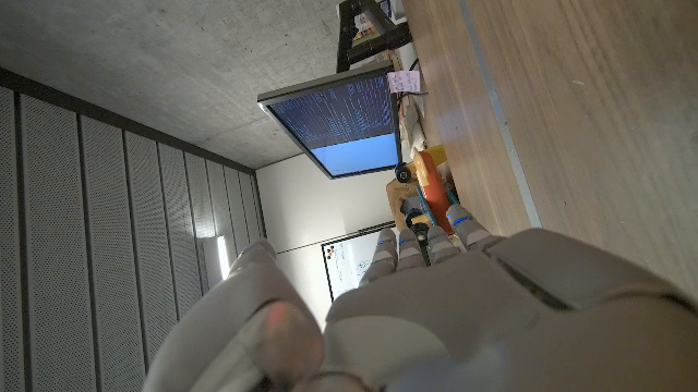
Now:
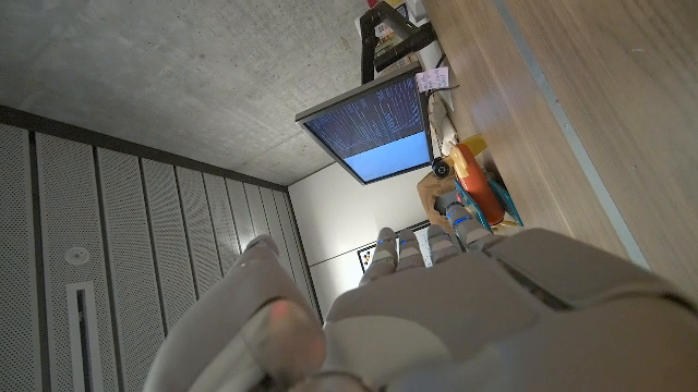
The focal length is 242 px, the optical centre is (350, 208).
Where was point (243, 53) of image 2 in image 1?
[212, 17]
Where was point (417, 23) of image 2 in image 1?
[395, 20]
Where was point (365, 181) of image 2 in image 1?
[333, 175]
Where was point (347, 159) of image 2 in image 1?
[314, 150]
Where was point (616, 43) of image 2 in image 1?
[560, 71]
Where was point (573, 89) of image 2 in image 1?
[520, 114]
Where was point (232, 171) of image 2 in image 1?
[194, 145]
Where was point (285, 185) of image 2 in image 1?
[252, 168]
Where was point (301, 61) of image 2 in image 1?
[278, 39]
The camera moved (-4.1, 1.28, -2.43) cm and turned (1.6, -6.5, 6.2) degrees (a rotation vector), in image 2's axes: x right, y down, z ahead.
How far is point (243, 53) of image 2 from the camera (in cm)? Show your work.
In image 1: (212, 17)
Lens distortion: small, but non-square pixels can throw off triangulation
Estimated depth ≈ 113.6 cm
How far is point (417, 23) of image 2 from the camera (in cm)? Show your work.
In image 1: (395, 20)
Lens distortion: small, but non-square pixels can throw off triangulation
Estimated depth ≈ 71.7 cm
